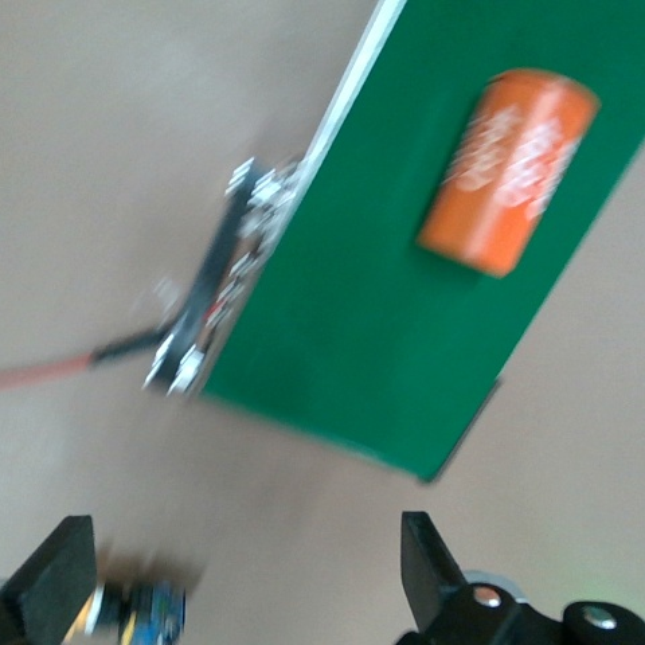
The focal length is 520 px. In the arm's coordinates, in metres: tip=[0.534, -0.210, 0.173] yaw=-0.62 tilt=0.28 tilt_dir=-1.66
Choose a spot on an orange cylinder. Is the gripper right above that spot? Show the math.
Orange cylinder: at (531, 120)
Going straight down, the gripper lands at: (232, 378)
Error right in the picture ≈ 0.140 m
Error up in the picture ≈ 0.123 m
Picture right, in the arm's axes = (cos(yaw), sin(yaw)) = (cos(-0.62), sin(-0.62)) = (0.814, -0.581)
Picture up, in the arm's axes = (-sin(yaw), cos(yaw)) = (0.581, 0.814)
Move = error right × picture right + error up × picture up = 0.140 × (0.814, -0.581) + 0.123 × (0.581, 0.814) = (0.185, 0.019) m
Goal = tip + move = (0.534, -0.210) + (0.185, 0.019) = (0.719, -0.191) m
Length of the move = √(0.185² + 0.019²) = 0.186 m
Lined up (within 0.02 m)? 0.186 ≥ 0.02, so no
